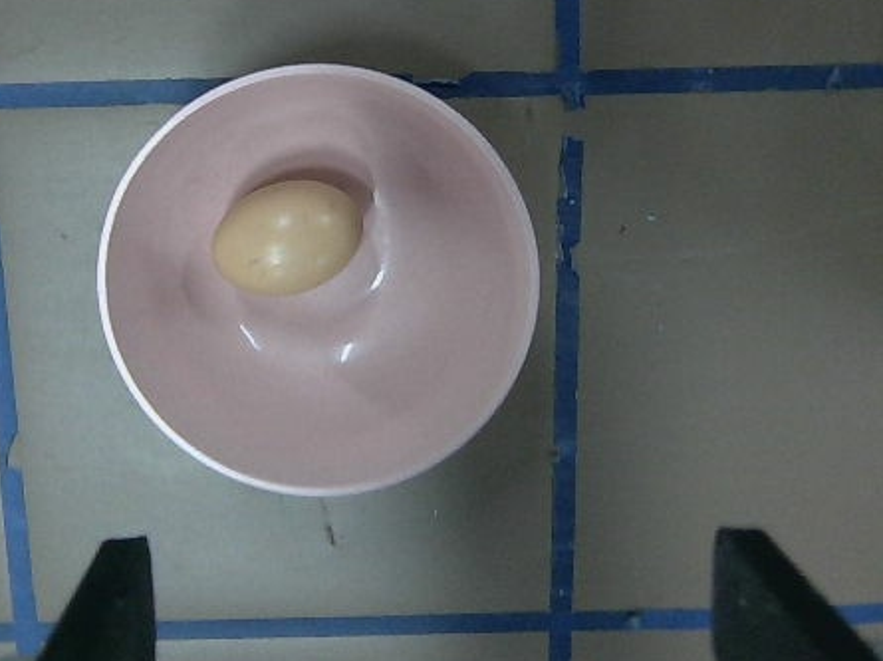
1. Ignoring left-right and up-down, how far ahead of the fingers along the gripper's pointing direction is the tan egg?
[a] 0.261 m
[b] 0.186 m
b
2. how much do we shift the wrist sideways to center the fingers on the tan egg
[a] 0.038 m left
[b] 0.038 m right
a
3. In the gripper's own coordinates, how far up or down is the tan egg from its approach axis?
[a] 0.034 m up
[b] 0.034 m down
a
